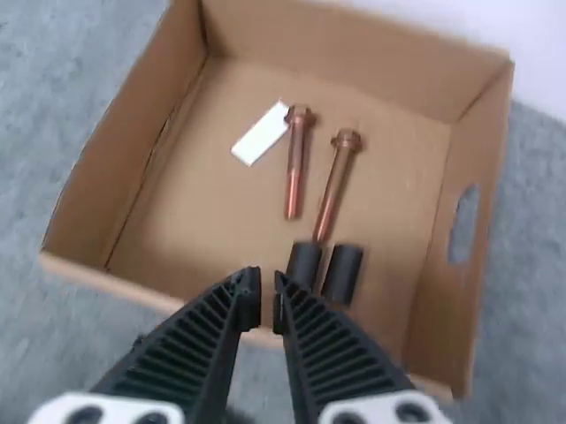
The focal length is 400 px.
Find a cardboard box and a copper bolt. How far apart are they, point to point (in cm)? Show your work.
Cardboard box: pixel (160, 214), depth ~ 24.4 cm
Copper bolt: pixel (347, 141), depth ~ 25.2 cm
Offset across the image ~ 12.4 cm
Depth offset = 25.2 - 24.4 = 0.8 cm
Distance = sqrt(offset across the image**2 + depth offset**2) = sqrt(12.4**2 + 0.8**2) = 12.4 cm
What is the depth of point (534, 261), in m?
0.255
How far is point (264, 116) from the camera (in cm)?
26.8
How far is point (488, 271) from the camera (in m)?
0.251
